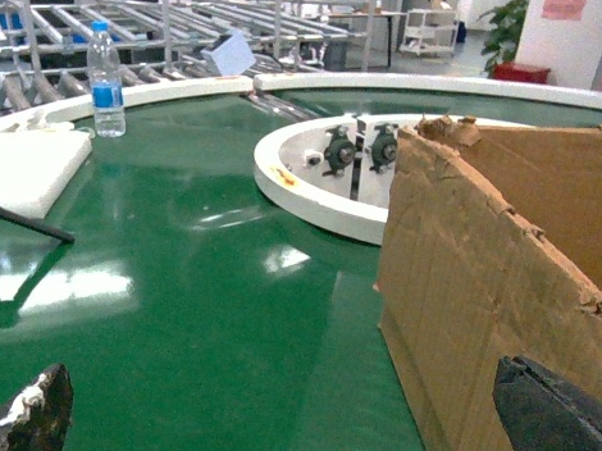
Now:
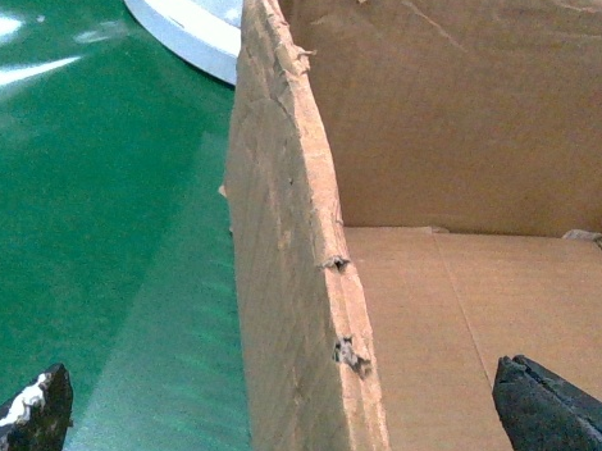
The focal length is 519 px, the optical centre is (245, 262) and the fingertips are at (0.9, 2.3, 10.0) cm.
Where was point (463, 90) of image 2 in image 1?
[548, 201]
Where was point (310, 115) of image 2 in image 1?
[470, 169]
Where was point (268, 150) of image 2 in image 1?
[433, 213]
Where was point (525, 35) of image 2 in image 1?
[584, 160]
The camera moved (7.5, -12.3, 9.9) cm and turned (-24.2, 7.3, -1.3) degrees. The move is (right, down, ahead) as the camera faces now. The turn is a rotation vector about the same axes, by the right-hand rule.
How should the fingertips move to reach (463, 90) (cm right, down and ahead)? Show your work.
Match in image 1: (548, 201)
Lens distortion: small
Without the rotation = (548, 201) rotated by (24.2, -7.3, 1.3) degrees = (505, -28)
Disparity in y = -28 - 90 = -118 px
Pixels from centre = -28 - 262 = -290 px
Depth = (focal length * move down - pixels from centre * move ahead) / disparity = (519 * (-12.3) - (-290) * 9.9) / (-118) = (-6383.7 - (-2871)) / (-118) = -3512.7 / (-118) = 29.8 cm
Right of the camera ~ 12.5 cm
Down from the camera ~ -10.0 cm
Offset = (right, down, depth) - fingertips = (12.5, -10.0, 29.8) - (0.9, 2.3, 10.0) = (11.6, -12.3, 19.8) cm
Would closing now pinch that exact spot? no
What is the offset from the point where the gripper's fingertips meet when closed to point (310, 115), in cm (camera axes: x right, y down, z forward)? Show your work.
Match in image 1: (470, 169)
Lens distortion: small
Without the rotation = (470, 169) rotated by (24.2, -7.3, 1.3) degrees = (432, -75)
Disparity in y = -75 - 115 = -190 px
Pixels from centre = -75 - 262 = -337 px
Depth = (focal length * move down - pixels from centre * move ahead) / disparity = (519 * (-12.3) - (-337) * 9.9) / (-190) = (-6383.7 - (-3336.3)) / (-190) = -3047.4 / (-190) = 16.0 cm
Right of the camera = (x - centre x) * depth / focal length = (310 - 245) * 16.0 / 519 = 2.0 cm
Down from the camera = (y - centre y) * depth / focal length = (115 - 262) * 16.0 / 519 = -4.5 cm
Offset = (right, down, depth) - fingertips = (2.0, -4.5, 16.0) - (0.9, 2.3, 10.0) = (1.1, -6.8, 6.0) cm
Would closing now pinch that exact spot? no
